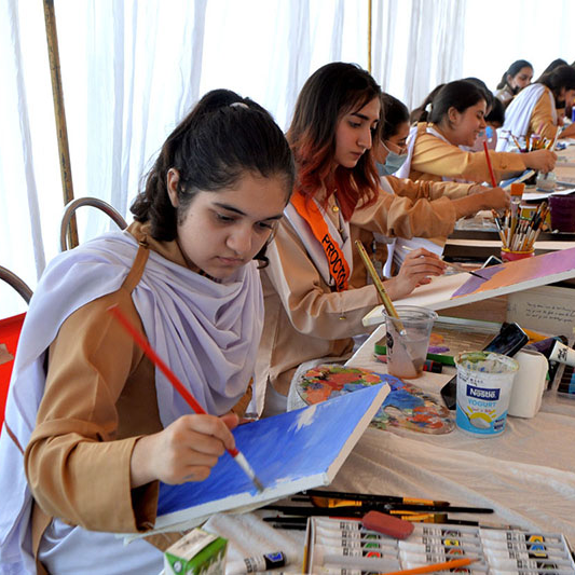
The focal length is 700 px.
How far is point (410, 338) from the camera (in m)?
1.227
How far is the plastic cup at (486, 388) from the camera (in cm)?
102.1
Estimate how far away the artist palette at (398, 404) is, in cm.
111.8
